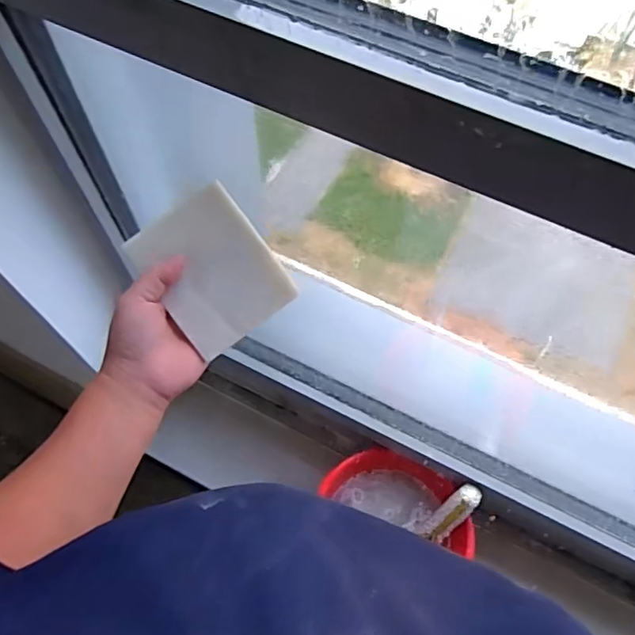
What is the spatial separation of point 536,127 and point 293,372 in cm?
74.3

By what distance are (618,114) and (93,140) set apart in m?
0.618

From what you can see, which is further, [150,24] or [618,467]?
[618,467]

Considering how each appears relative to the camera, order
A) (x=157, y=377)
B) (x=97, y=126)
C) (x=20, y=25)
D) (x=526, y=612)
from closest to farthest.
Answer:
(x=526, y=612), (x=157, y=377), (x=20, y=25), (x=97, y=126)

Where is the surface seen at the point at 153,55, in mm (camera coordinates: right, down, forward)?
(-135, -217, 456)

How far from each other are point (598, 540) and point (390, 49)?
88.6 cm

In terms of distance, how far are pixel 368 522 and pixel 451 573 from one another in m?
0.056

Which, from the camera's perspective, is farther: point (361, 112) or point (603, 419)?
point (603, 419)

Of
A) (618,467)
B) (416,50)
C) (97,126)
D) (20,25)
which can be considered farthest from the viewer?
(618,467)

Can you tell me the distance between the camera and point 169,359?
434mm

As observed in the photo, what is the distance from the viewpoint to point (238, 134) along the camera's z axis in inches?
44.68

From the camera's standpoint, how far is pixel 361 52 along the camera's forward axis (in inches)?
14.84

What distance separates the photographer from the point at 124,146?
2.593 ft

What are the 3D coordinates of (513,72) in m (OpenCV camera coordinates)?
(0.122, -0.153, 0.345)

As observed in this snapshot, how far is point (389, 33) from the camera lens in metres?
0.360

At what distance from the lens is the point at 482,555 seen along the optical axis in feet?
3.802

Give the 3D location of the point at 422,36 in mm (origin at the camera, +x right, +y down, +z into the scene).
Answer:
(67, -180, 354)

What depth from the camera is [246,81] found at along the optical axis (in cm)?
44.1

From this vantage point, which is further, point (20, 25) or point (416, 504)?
point (416, 504)

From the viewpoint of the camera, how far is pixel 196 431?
1.391 metres

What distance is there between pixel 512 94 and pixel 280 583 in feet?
1.041

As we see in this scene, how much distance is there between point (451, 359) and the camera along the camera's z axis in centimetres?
114.3

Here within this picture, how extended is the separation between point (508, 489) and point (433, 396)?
23.4 centimetres
